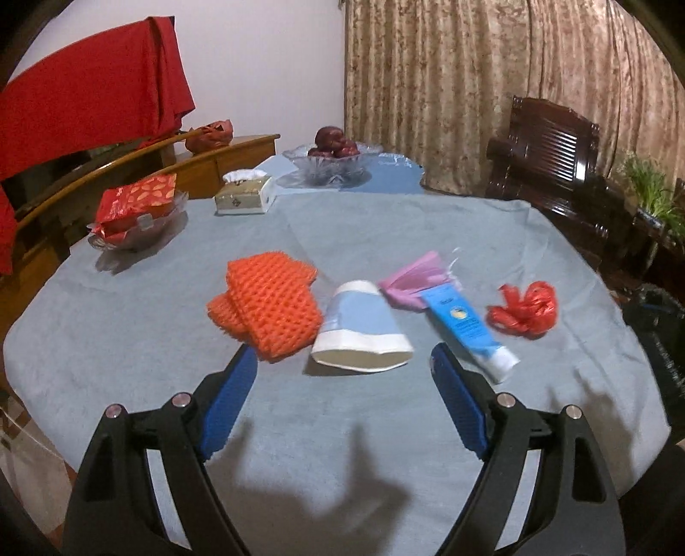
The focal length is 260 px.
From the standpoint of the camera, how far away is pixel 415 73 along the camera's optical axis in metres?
1.68

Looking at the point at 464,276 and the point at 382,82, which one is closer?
the point at 464,276

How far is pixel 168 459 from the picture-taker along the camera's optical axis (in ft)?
0.13

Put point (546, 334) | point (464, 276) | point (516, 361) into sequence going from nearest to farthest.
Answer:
1. point (516, 361)
2. point (546, 334)
3. point (464, 276)

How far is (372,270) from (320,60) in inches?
94.89

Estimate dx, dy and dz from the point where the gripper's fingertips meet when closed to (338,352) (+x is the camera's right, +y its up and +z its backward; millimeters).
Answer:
(-5, -23, -77)

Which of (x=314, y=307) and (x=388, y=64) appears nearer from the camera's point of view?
(x=314, y=307)

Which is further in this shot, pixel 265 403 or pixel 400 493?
pixel 265 403

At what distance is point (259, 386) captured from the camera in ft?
0.71

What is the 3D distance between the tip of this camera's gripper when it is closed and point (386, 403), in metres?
0.10

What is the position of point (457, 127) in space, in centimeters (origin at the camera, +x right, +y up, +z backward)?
(94.5, 128.5, -179.0)

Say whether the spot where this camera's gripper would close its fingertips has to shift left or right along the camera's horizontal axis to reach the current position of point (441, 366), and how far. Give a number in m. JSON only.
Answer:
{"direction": "right", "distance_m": 0.037}

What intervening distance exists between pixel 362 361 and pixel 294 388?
65 millimetres

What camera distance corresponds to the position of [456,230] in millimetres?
437

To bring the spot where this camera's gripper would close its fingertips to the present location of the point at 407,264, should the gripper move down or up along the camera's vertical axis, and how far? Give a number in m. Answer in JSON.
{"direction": "up", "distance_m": 0.058}

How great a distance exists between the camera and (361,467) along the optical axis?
15.9 cm

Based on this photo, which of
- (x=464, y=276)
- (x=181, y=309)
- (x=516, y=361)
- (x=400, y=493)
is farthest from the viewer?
(x=464, y=276)

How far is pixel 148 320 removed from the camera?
0.28m

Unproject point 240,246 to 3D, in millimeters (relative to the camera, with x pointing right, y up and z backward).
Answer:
(-176, 58, -417)

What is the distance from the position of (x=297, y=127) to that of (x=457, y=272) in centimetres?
209.9

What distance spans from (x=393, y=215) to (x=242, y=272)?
31.9cm

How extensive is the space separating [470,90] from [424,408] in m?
2.33

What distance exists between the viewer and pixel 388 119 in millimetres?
2078

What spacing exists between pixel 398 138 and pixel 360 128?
42.5 centimetres

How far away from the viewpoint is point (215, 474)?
0.476ft

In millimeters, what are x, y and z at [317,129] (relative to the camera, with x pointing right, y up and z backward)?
(-255, 1371, -2102)

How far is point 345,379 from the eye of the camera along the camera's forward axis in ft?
0.73
